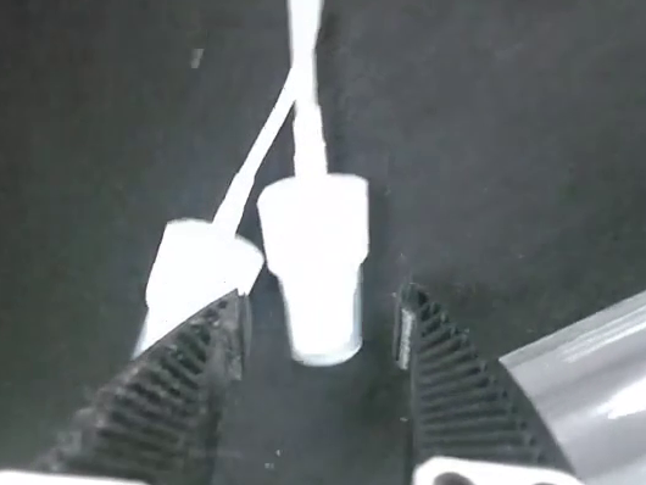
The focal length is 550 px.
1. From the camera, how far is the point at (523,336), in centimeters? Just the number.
15.2
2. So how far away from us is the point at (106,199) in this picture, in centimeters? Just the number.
13.2
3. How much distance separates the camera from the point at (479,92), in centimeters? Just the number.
13.5
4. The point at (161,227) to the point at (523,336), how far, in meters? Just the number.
0.100
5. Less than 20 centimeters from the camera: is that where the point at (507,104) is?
Yes.
